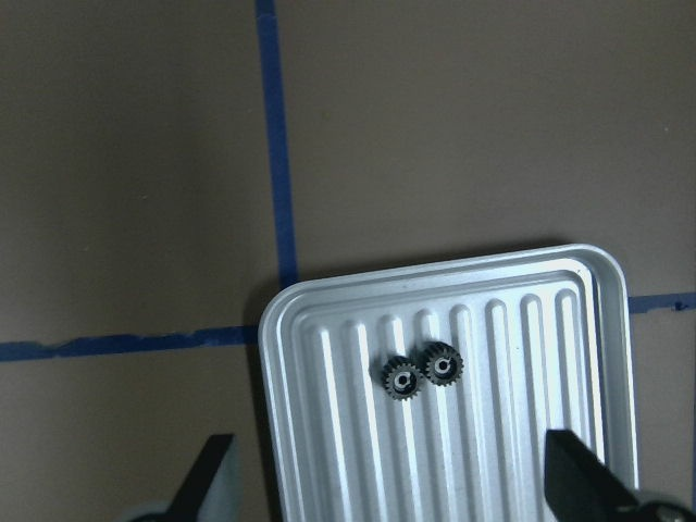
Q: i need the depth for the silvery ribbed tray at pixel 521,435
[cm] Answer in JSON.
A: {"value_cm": 29.1}
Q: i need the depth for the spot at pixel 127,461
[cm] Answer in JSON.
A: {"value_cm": 27.5}
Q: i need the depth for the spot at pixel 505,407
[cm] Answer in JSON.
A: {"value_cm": 28.7}
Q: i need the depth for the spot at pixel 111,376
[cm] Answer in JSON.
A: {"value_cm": 27.0}
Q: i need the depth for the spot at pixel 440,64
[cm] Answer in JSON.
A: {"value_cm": 27.0}
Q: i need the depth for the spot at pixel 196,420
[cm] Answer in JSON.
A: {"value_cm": 27.6}
